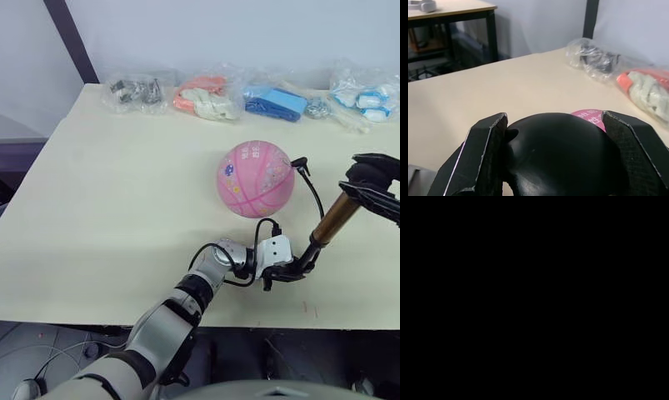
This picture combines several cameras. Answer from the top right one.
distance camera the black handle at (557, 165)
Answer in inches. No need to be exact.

Approximately 3 in

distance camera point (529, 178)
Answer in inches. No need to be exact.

Approximately 3 in

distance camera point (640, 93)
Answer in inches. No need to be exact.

Approximately 24 in

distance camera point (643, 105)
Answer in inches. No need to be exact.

Approximately 23 in

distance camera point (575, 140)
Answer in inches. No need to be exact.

Approximately 3 in

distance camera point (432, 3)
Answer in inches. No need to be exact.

Approximately 53 in

